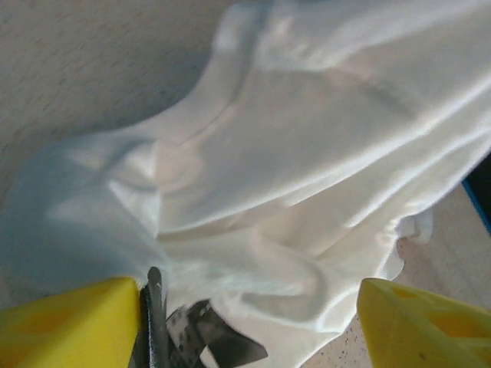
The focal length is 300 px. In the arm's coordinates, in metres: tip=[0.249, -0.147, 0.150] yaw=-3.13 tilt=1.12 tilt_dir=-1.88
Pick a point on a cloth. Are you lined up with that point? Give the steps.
Cloth: pixel (334, 115)
Going straight down, the gripper lands at: (132, 328)
Offset right in the image ≈ 0.043 m
Offset up in the image ≈ 0.089 m
Image right, in the arm's axes = (cos(yaw), sin(yaw)) = (cos(-3.13), sin(-3.13)) = (-1.000, -0.012)
Image up, in the arm's axes = (-sin(yaw), cos(yaw)) = (0.012, -1.000)
Move = offset right · image right + offset up · image up = 0.043 · (-1.000, -0.012) + 0.089 · (0.012, -1.000) = (-0.042, -0.090) m
New position = tip + move = (0.249, -0.147) + (-0.042, -0.090) = (0.207, -0.237) m
Distance to move = √((-0.042)² + (-0.090)²) = 0.099 m
Lined up (within 0.02 m)? 0.099 ≥ 0.02, so no
